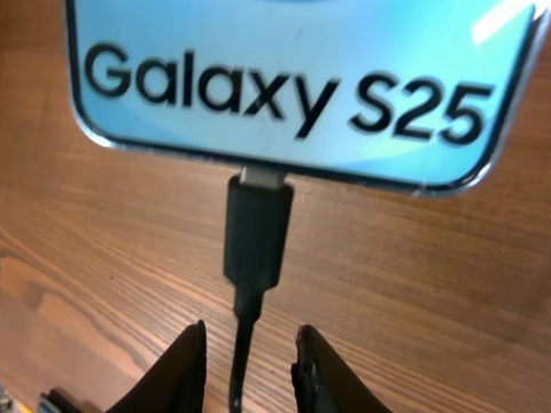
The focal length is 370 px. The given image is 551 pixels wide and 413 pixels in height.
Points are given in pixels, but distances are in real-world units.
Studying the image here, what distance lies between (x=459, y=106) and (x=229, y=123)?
0.034m

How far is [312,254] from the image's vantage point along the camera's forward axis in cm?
33.2

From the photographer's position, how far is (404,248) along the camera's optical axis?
0.983ft

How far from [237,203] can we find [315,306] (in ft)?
0.900

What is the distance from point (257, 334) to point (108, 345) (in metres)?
0.213

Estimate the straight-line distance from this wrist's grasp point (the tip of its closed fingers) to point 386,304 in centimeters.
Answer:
23.3

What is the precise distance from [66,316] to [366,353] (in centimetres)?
39.4

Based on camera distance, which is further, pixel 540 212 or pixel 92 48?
pixel 540 212

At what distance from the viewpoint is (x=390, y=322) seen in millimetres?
301

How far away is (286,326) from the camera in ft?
1.114

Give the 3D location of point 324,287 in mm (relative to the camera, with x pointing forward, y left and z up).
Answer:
(326, -42, -70)

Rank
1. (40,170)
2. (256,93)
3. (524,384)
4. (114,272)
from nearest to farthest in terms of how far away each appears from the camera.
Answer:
(256,93)
(524,384)
(114,272)
(40,170)

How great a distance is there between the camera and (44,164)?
51.7 centimetres

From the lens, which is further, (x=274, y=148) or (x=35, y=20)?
(x=35, y=20)

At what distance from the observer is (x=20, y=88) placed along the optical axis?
55.6 cm

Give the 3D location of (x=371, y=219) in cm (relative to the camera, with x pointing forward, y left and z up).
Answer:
(31.2, -7.8, -1.1)

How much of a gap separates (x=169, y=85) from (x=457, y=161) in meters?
0.046

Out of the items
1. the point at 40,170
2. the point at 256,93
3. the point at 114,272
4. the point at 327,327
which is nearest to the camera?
the point at 256,93

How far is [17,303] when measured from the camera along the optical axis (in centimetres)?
53.0

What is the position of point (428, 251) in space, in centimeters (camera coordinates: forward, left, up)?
(29.2, -11.7, -3.5)

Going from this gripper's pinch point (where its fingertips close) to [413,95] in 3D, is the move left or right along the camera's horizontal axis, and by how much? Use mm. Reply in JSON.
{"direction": "right", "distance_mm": 26}

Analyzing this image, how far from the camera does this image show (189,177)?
397mm

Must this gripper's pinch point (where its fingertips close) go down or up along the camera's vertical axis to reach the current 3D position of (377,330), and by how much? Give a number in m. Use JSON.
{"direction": "down", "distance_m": 0.066}

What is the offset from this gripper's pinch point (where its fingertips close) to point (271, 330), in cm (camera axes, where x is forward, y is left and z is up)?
(25.1, -0.2, -8.1)

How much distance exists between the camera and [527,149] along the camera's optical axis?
268 mm

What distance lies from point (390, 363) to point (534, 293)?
0.113 m
